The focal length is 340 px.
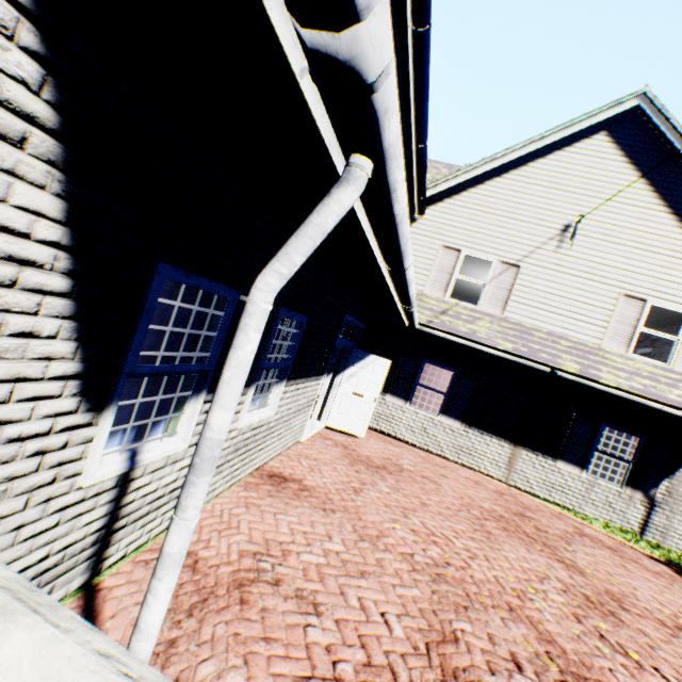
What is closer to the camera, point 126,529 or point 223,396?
point 223,396

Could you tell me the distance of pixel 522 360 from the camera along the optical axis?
8523 mm

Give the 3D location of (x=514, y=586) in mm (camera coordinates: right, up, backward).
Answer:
(2339, -3317, -4605)

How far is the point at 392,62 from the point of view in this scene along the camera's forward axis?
103 centimetres

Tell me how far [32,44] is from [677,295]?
12.8 meters

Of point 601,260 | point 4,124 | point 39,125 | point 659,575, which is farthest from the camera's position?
point 601,260

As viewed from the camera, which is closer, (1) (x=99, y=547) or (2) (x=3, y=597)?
(2) (x=3, y=597)

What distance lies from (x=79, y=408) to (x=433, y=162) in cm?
1697

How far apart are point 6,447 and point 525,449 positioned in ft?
35.7

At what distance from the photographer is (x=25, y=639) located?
4.15ft

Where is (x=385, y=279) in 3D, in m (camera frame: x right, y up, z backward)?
(0.51, 0.70, -3.90)

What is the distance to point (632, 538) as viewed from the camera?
344 inches

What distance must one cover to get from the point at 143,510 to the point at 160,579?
188cm

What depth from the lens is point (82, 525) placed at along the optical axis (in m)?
2.45

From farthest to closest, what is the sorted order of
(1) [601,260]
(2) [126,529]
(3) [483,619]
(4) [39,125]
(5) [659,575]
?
(1) [601,260] > (5) [659,575] > (3) [483,619] > (2) [126,529] > (4) [39,125]

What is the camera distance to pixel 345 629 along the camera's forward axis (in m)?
3.06

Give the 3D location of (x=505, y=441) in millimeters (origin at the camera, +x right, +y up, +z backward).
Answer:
(4749, -2905, -9836)

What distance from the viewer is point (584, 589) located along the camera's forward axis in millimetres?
5105

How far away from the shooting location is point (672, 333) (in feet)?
40.3

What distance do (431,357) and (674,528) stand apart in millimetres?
7463

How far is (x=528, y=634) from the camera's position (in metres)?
3.74

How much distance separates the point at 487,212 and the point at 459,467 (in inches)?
300

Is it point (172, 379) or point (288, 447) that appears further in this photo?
point (288, 447)
